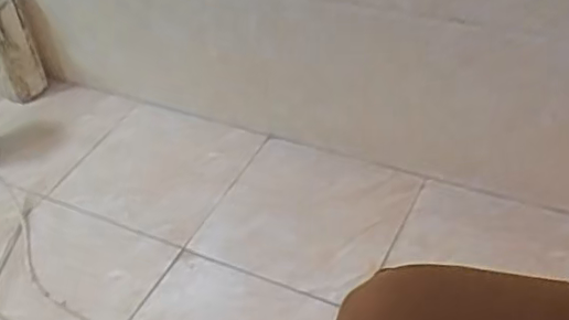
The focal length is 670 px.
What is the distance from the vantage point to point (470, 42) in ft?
3.039

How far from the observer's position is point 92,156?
119.3 cm

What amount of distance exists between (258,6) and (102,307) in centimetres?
51.6

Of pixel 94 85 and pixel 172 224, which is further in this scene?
pixel 94 85

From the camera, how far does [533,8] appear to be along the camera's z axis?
86.6 cm

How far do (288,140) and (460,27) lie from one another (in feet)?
1.275

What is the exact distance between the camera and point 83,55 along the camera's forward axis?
133.5 centimetres

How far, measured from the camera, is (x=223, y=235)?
1.057 meters

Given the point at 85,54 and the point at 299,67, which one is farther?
the point at 85,54

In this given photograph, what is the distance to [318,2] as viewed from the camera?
100.7 cm

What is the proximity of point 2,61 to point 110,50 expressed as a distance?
0.208 m

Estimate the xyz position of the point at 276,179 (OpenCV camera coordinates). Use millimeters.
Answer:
(-15, 33, 1137)

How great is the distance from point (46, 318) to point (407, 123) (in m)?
0.622

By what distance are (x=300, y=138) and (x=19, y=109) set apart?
1.887 feet

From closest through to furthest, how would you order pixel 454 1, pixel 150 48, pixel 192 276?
pixel 454 1
pixel 192 276
pixel 150 48

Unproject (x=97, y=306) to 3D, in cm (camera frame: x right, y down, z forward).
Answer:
(-27.8, 21.7, 97.1)

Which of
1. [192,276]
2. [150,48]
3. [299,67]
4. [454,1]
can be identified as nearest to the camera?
[454,1]

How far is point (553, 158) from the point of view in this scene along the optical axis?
1003mm

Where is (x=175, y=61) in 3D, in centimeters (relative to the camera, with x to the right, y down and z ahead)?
(-20.8, -18.7, 128.5)

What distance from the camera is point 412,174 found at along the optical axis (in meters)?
1.123

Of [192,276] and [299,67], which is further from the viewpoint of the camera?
[299,67]

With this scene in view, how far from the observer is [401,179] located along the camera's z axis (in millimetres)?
1123

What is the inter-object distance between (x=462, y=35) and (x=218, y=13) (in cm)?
39.7
